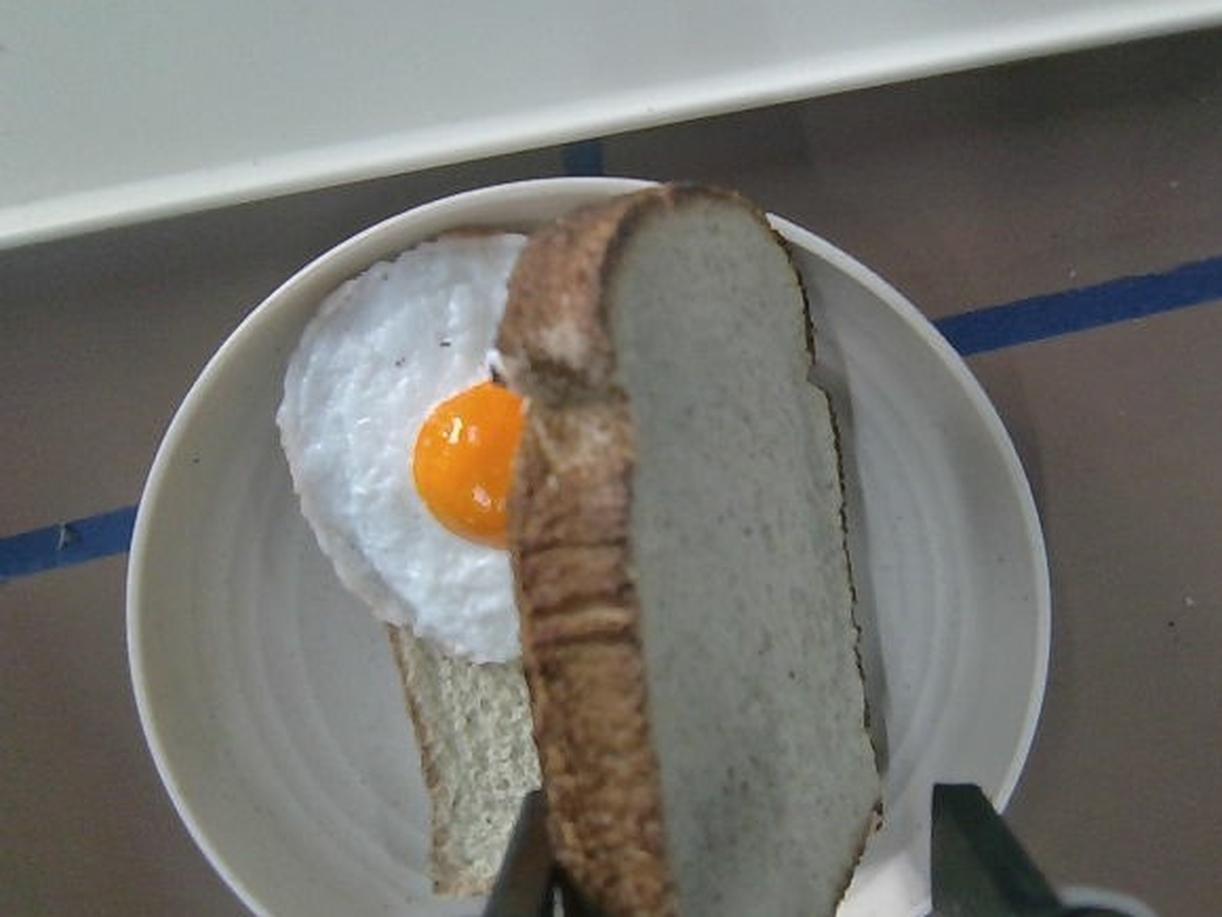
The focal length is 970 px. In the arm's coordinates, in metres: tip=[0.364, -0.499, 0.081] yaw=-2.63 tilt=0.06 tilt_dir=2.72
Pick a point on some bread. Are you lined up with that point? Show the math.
Bread: at (738, 568)
Going straight down, the gripper lands at: (752, 842)
Offset right in the image ≈ -0.002 m
Offset up in the image ≈ 0.046 m
Image right, in the arm's axes = (cos(yaw), sin(yaw)) = (cos(-2.63), sin(-2.63)) = (-0.872, -0.490)
Image up, in the arm's axes = (-sin(yaw), cos(yaw)) = (0.490, -0.872)
Move = offset right * image right + offset up * image up = -0.002 * (-0.872, -0.490) + 0.046 * (0.490, -0.872) = (0.024, -0.039) m
New position = tip + move = (0.364, -0.499) + (0.024, -0.039) = (0.388, -0.538) m
Length of the move = sqrt(0.024^2 + (-0.039)^2) = 0.046 m
Lined up (within 0.02 m)? 0.046 >= 0.02, so no
